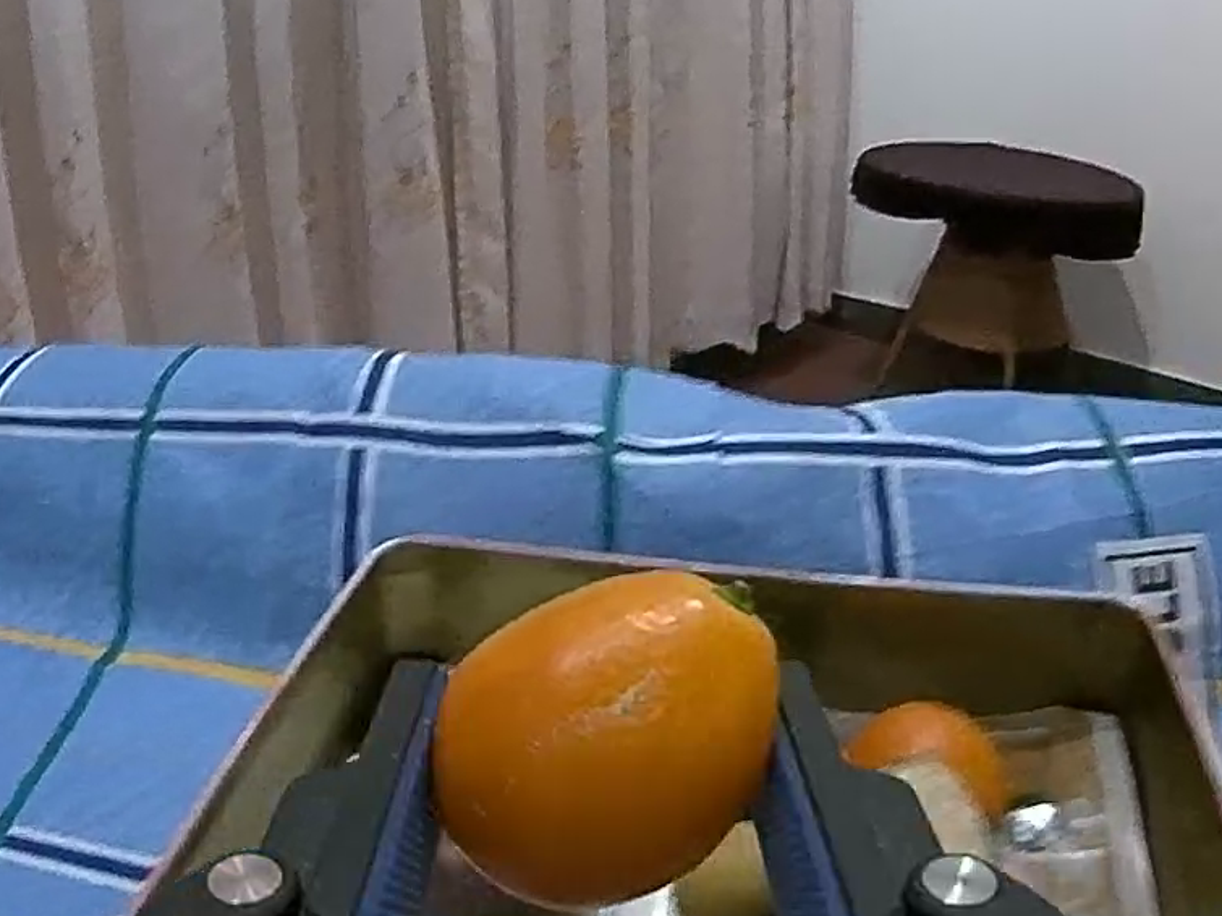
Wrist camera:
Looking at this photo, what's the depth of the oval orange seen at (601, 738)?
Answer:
about 0.090 metres
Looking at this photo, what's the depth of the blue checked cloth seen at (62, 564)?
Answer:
about 0.295 metres
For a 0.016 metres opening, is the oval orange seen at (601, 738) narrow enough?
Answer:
no
